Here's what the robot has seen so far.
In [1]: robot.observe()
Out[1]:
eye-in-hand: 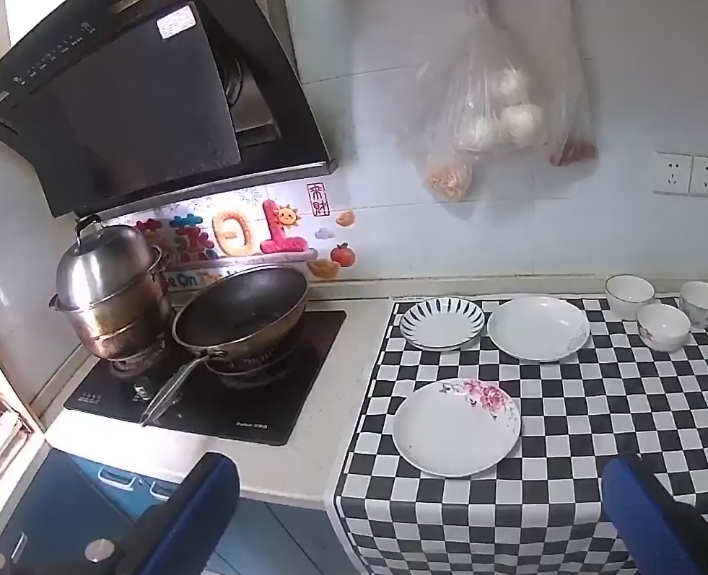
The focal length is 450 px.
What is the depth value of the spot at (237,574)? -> 0.917 meters.
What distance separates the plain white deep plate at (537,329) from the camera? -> 0.726 meters.
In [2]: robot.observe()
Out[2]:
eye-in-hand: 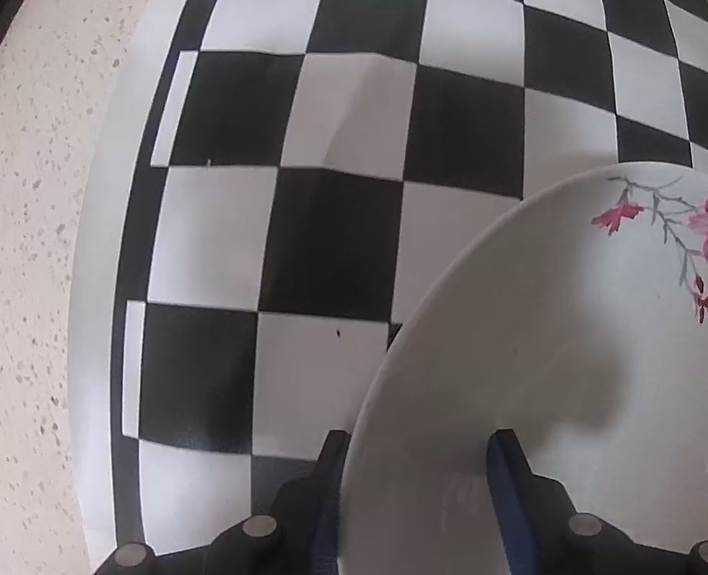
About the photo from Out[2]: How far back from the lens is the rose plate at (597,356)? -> 0.108 meters.
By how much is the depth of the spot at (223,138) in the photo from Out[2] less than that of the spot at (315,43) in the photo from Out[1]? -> 0.562 meters.
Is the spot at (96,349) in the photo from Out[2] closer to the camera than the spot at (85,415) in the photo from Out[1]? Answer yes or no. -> Yes.
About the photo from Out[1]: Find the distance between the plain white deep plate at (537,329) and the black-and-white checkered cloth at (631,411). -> 0.243 meters.
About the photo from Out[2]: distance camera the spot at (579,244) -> 0.100 meters.
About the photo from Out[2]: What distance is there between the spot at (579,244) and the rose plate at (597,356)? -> 0.033 meters.
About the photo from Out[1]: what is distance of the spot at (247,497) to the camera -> 0.580 meters.
